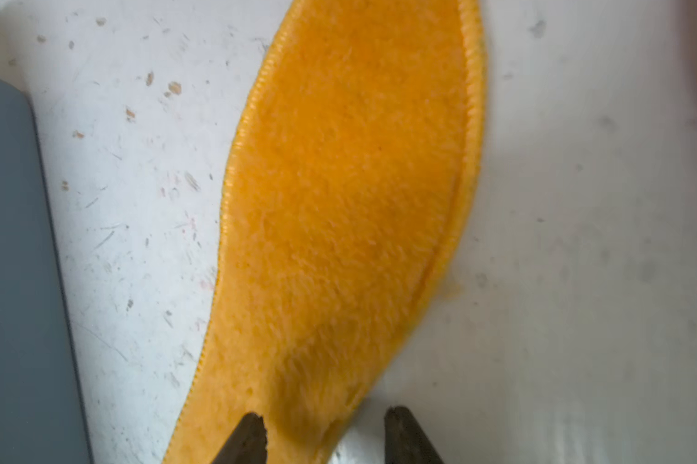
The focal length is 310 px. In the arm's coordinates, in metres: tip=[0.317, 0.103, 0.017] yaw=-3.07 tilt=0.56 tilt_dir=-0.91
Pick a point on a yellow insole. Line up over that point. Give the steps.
Yellow insole: at (351, 172)
Going straight down, the gripper lands at: (326, 425)
Offset right in the picture ≈ 0.008 m
Offset up in the picture ≈ 0.075 m
Picture right, in the arm's axes = (cos(yaw), sin(yaw)) = (cos(-3.07), sin(-3.07)) = (-0.997, -0.072)
Picture up, in the arm's axes = (-sin(yaw), cos(yaw)) = (0.072, -0.997)
Move = offset right × picture right + offset up × picture up = 0.008 × (-0.997, -0.072) + 0.075 × (0.072, -0.997) = (-0.003, -0.075) m
New position = tip + move = (0.317, 0.103) + (-0.003, -0.075) = (0.314, 0.028) m
Distance to move = √((-0.003)² + (-0.075)²) = 0.075 m
Lined up before moving (within 0.02 m)? 0.075 ≥ 0.02, so no
